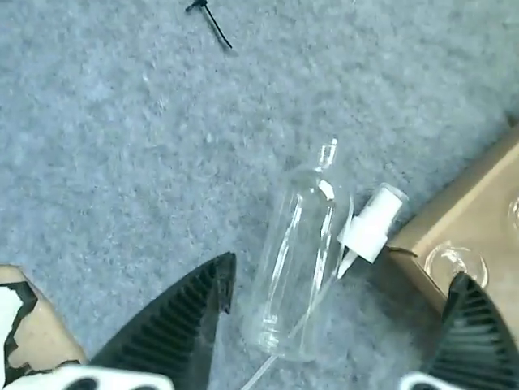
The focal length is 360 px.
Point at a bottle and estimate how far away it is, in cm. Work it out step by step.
Pixel: (296, 267)
Edges: (276, 355), (326, 144)
Size in the image = √((326 − 276)² + (355 − 144)²) = 217 px
Real size ≈ 12.5 cm
Depth = focal length × real size ÷ size in the image = 360 × 12.5 ÷ 217 = 20.7 cm
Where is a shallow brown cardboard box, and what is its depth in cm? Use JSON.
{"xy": [45, 343], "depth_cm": 20.7}
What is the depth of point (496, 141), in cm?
21.6
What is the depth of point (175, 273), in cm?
21.1
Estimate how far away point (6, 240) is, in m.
0.213
